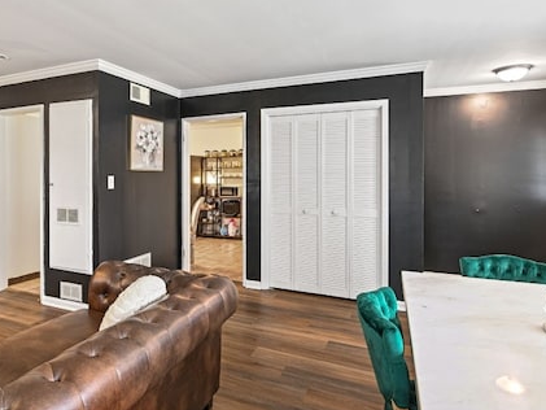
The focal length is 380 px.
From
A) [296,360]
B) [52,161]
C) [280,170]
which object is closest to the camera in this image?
[296,360]

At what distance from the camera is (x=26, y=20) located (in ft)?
7.97

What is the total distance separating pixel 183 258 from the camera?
4984 millimetres

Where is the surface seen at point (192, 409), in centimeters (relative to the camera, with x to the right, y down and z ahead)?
(-41, 102, 194)

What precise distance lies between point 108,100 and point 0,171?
178 cm

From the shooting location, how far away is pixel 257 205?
182 inches

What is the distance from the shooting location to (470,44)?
344 centimetres

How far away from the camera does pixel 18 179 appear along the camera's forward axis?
443 cm

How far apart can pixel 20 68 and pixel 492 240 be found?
19.0 feet

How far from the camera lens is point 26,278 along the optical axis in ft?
15.6

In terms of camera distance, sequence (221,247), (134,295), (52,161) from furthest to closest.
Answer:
(221,247)
(52,161)
(134,295)

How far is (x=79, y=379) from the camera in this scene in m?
1.07

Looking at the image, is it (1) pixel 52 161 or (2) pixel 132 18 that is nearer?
(2) pixel 132 18

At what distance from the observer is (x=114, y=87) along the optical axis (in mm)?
3689

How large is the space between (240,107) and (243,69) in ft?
2.31

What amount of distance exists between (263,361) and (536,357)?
73.9 inches

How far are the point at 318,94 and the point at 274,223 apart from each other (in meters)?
1.57

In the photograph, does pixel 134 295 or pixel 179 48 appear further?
pixel 179 48

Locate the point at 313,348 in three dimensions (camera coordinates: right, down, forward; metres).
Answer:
(0.29, 1.10, 3.12)

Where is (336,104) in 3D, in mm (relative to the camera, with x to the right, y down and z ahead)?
(672, -1115, 4260)

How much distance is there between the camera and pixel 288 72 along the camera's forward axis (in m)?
4.14

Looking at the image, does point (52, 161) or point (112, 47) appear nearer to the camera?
point (112, 47)

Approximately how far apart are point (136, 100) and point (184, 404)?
10.6 feet
